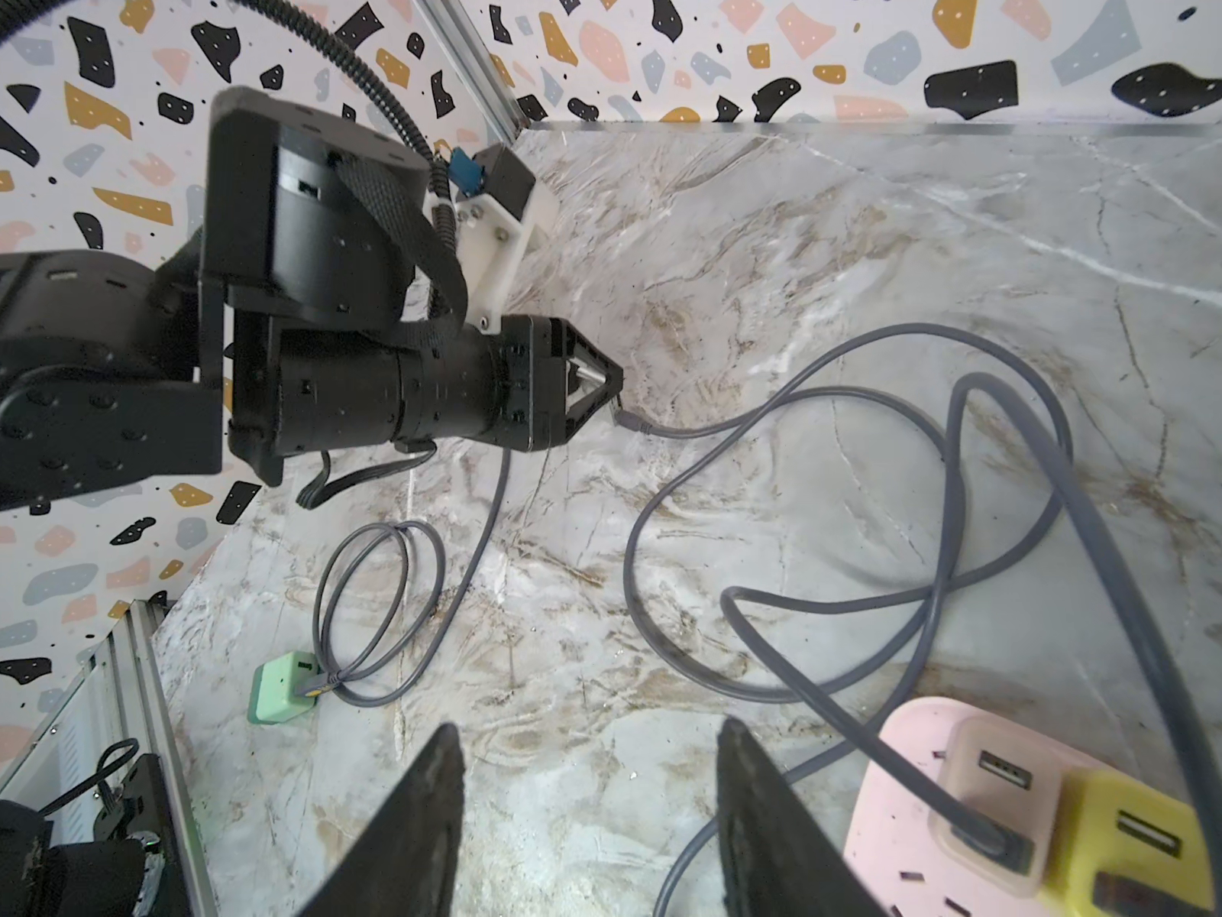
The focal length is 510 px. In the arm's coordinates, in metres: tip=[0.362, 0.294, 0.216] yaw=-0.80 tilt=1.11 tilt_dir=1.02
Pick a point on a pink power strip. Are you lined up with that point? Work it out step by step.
Pink power strip: at (918, 883)
Going straight down, the gripper lands at: (779, 795)
Offset right in the image ~ 0.049 m
Offset up in the image ~ -0.027 m
Image right, in the arm's axes = (cos(yaw), sin(yaw)) = (cos(-0.80), sin(-0.80)) = (0.697, -0.717)
Image up, in the arm's axes = (-sin(yaw), cos(yaw)) = (0.717, 0.697)
Move = offset right * image right + offset up * image up = 0.049 * (0.697, -0.717) + (-0.027) * (0.717, 0.697) = (0.015, -0.054) m
Target = tip + move = (0.362, 0.294) + (0.015, -0.054) = (0.377, 0.240) m
Length of the move = sqrt(0.015**2 + (-0.054)**2) = 0.056 m
Lined up (within 0.02 m)? 0.056 >= 0.02, so no
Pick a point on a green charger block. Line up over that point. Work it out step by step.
Green charger block: at (276, 704)
Going straight down, the gripper lands at: (779, 795)
Offset right in the image ~ -0.349 m
Offset up in the image ~ 0.056 m
Image right, in the arm's axes = (cos(yaw), sin(yaw)) = (cos(-0.80), sin(-0.80)) = (0.697, -0.717)
Image up, in the arm's axes = (-sin(yaw), cos(yaw)) = (0.717, 0.697)
Move = offset right * image right + offset up * image up = -0.349 * (0.697, -0.717) + 0.056 * (0.717, 0.697) = (-0.203, 0.289) m
Target = tip + move = (0.362, 0.294) + (-0.203, 0.289) = (0.159, 0.583) m
Length of the move = sqrt((-0.203)**2 + 0.289**2) = 0.353 m
Lined up already (within 0.02 m)? 0.353 >= 0.02, so no
